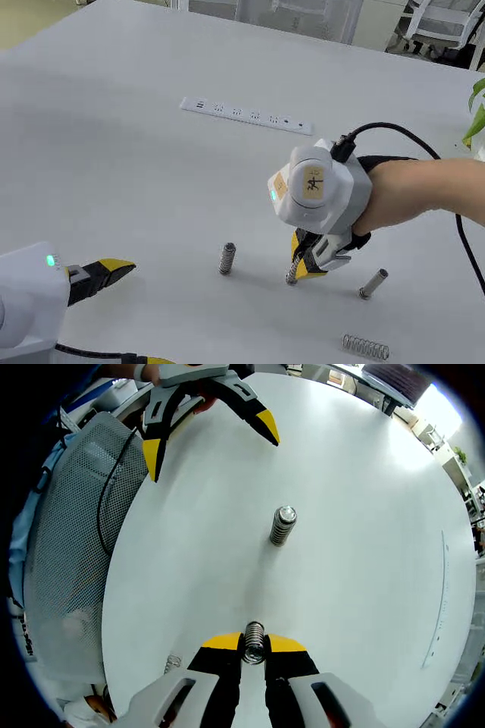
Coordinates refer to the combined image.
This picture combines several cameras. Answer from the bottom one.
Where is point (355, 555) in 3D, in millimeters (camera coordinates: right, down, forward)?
(118, -3, 151)

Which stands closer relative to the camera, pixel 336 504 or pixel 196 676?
pixel 196 676

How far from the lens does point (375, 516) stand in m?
0.157

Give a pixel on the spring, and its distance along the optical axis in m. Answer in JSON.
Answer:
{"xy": [253, 635], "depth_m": 0.103}

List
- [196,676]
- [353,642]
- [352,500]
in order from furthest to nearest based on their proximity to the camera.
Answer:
[352,500]
[353,642]
[196,676]

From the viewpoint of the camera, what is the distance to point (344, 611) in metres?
0.142

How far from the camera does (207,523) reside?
0.163 meters

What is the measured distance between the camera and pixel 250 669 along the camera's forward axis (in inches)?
5.39

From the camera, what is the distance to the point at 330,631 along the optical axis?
139 mm

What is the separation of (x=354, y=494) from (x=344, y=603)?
0.445 ft

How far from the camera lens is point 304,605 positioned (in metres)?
0.146

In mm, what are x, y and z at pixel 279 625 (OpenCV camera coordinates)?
(29, 65, 144)

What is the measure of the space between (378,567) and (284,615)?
12.9 centimetres

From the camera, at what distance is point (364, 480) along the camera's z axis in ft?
0.546

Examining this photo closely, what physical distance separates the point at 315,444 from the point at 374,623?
0.252 m

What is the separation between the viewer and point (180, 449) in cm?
18.6

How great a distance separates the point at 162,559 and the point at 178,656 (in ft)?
0.361

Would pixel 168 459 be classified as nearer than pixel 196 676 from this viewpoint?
No
